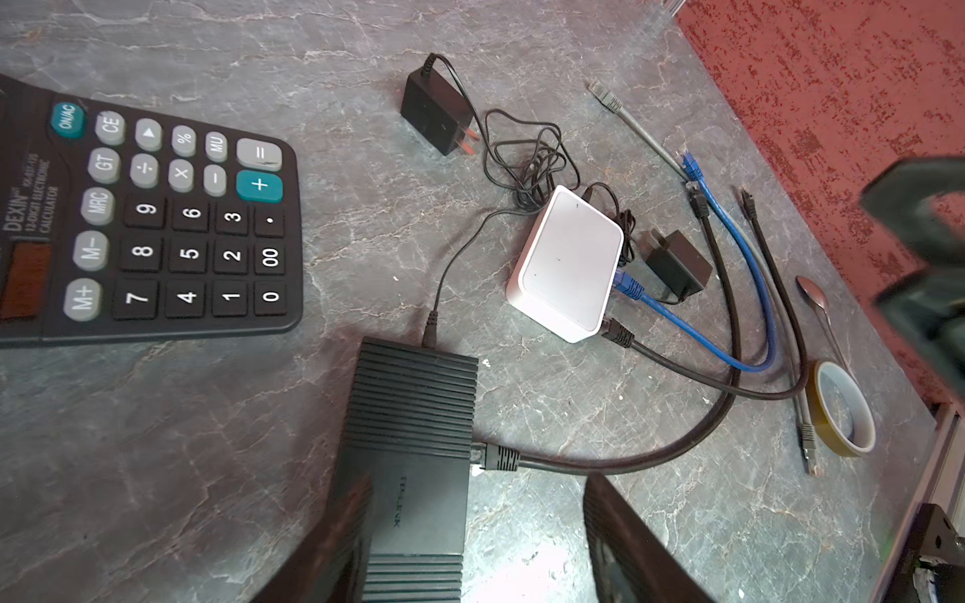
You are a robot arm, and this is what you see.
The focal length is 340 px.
**0.03 m: is the white box wider than that?**
Yes.

**what's the real distance the calculator @ [152, 206] to the white box @ [558, 287]
A rough figure will do.**
0.23 m.

**Quick one: depth of the calculator? A rough figure will do.**
0.17 m.

